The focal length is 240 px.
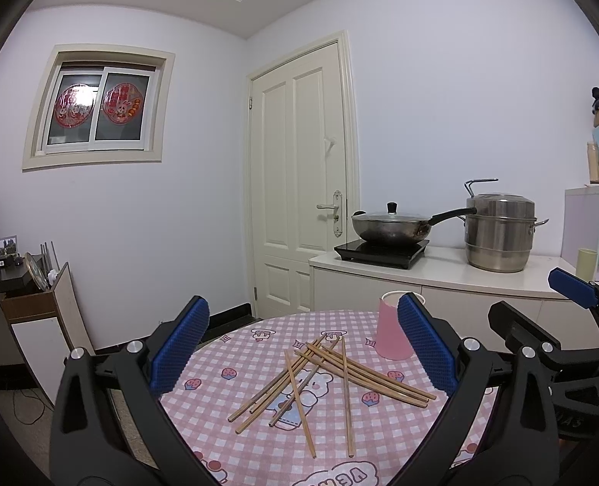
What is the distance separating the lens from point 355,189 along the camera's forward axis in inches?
46.95

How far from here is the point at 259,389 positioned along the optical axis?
1.021ft

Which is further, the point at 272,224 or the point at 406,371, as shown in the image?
the point at 272,224

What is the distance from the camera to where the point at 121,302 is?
117.1 cm

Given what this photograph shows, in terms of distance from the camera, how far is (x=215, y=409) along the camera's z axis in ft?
0.843

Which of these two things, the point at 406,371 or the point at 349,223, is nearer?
the point at 406,371

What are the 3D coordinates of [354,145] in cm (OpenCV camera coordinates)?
(28.6, -50.8, 114.9)

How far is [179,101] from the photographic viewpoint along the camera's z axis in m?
1.294

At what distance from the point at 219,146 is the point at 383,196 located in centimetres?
122.8

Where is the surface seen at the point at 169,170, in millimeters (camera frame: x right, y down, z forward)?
(-866, -470, 1355)

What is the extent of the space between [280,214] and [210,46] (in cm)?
154.2

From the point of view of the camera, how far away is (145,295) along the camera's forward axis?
51.22 inches

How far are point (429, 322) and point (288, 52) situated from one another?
185.0cm

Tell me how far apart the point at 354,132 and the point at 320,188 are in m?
0.379

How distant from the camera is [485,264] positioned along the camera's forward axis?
574 mm

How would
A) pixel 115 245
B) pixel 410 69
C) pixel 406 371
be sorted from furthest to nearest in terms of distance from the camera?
pixel 115 245 → pixel 410 69 → pixel 406 371

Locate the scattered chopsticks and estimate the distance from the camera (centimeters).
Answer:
(345,375), 32.6 centimeters

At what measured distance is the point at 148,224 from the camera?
128.9cm
